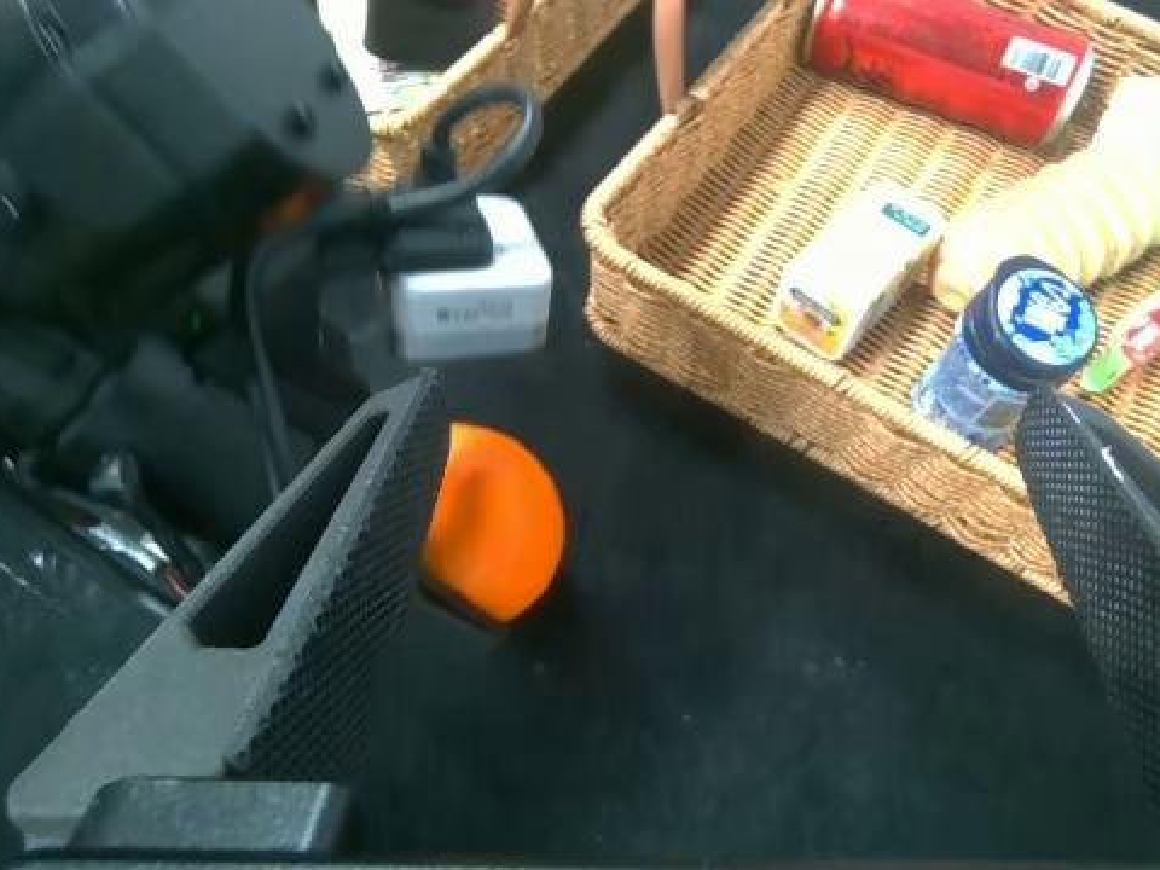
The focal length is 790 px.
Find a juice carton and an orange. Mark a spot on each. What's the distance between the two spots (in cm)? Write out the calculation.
Juice carton: at (861, 267), depth ≈ 35.7 cm
Orange: at (491, 518), depth ≈ 26.5 cm
Gap across the image ≈ 18.1 cm
Depth gap = 35.7 − 26.5 = 9.2 cm
Distance = √(gap across the image² + depth gap²) = √(18.1² + 9.2²) = 20.3 cm
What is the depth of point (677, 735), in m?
0.309
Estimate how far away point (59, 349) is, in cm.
17.1
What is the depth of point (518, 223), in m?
0.214
